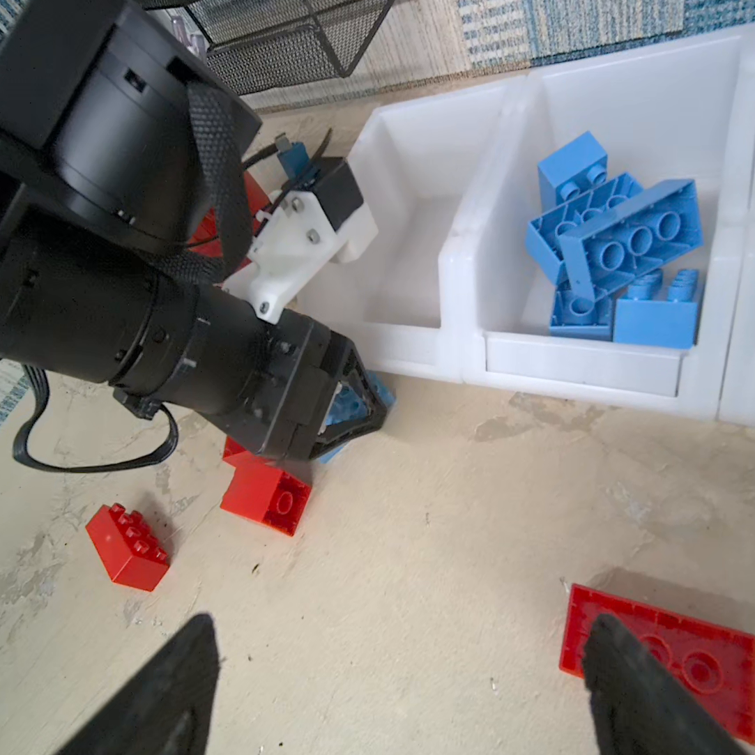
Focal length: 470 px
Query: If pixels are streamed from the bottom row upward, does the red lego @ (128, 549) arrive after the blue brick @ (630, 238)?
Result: No.
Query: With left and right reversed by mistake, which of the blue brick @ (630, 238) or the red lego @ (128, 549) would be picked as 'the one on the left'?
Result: The blue brick.
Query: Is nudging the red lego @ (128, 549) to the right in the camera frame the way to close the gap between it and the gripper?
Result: Yes.
